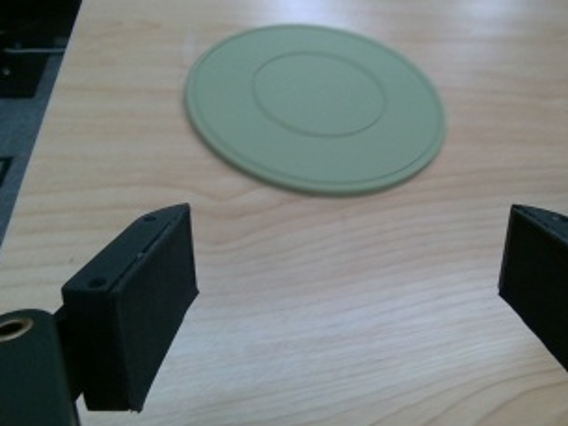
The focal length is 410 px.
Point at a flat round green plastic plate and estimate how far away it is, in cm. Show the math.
Pixel: (315, 105)
Endpoints: (187, 109), (440, 109)
Size in pixels = 440 - 187 = 253 px
Actual size ≈ 15.4 cm
Distance from the camera = focal length * actual size / size in pixels = 410 * 15.4 / 253 = 25.0 cm
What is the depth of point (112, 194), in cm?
18.9
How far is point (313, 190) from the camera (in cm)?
20.1
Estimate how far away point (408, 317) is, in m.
0.17
